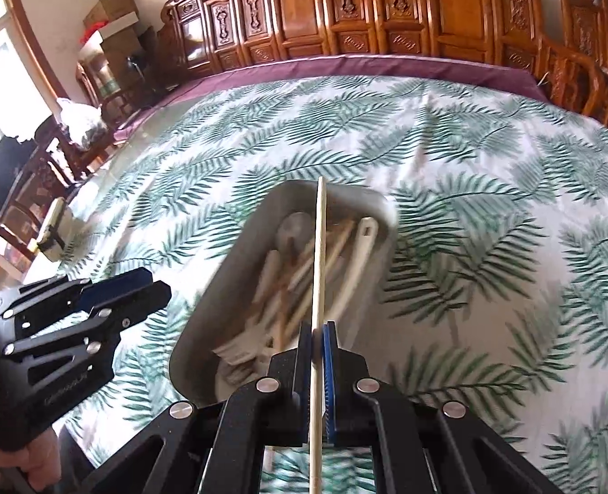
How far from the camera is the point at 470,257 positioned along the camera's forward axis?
0.221 meters

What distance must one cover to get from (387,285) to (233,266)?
13.2cm

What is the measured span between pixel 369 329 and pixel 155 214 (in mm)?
357

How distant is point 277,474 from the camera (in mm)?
156

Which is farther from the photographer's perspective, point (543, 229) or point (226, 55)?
point (226, 55)

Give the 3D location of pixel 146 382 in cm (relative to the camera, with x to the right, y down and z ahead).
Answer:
(-16.5, 13.6, 22.7)

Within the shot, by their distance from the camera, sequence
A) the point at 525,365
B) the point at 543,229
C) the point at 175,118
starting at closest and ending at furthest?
the point at 525,365
the point at 543,229
the point at 175,118

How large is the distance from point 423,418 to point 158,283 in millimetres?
155

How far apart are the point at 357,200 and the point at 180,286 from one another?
0.691 feet

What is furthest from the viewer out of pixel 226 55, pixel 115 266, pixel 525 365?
pixel 226 55

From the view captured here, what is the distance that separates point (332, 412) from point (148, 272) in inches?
6.15

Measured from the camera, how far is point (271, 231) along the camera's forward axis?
0.267m

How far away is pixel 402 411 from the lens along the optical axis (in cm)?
6.4

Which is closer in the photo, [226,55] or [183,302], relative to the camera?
[183,302]

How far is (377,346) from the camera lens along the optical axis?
200 mm

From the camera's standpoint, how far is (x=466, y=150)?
0.997 feet

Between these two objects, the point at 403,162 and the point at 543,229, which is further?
the point at 403,162

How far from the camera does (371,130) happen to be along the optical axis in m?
0.369

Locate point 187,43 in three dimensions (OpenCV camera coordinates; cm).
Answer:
(-73.1, -126.2, 124.8)

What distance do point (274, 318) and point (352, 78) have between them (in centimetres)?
52.1

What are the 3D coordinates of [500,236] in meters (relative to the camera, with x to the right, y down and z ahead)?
(0.193, -0.013, 0.223)

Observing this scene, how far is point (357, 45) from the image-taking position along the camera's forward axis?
950 millimetres

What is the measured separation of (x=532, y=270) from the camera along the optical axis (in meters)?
0.194
